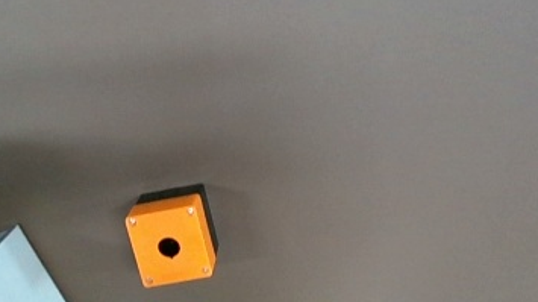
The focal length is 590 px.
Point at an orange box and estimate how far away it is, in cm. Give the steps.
Pixel: (173, 240)
Endpoints: (163, 192), (181, 281)
Span in the image = √((181 - 163)² + (281 - 192)²) = 91 px
Physical span ≈ 9.4 cm
Depth = focal length · physical span / span in the image = 590 · 9.4 / 91 = 60.9 cm
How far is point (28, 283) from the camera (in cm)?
61.0
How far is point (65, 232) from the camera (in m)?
0.648
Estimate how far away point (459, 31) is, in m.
0.595
